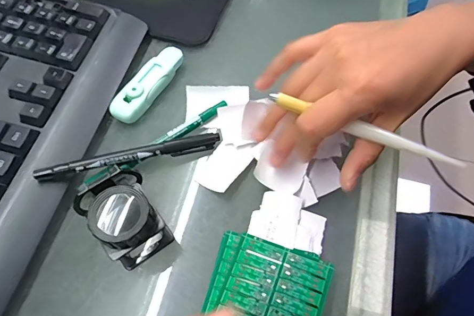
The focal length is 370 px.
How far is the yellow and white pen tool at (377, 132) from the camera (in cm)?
24.5
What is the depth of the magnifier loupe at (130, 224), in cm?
25.7
